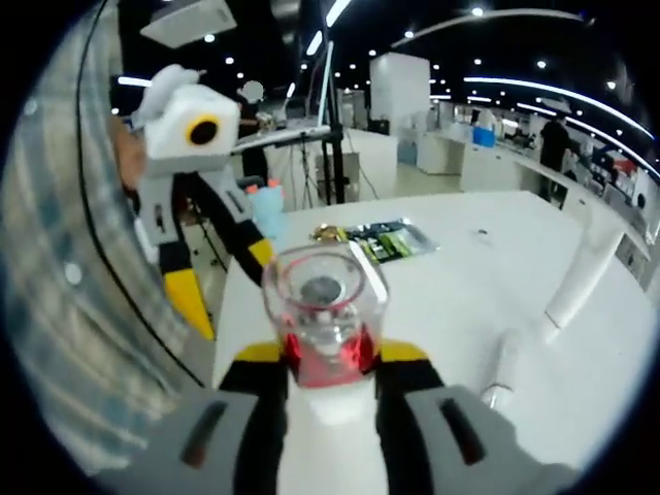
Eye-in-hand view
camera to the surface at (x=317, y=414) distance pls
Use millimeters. 150 mm.
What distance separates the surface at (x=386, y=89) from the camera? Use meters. 3.530 m.
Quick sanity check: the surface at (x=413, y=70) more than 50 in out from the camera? Yes.
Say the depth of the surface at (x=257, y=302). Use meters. 0.271 m.
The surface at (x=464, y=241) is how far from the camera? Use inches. 14.2 in.
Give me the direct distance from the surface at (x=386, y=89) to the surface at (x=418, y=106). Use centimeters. 76.2 cm.
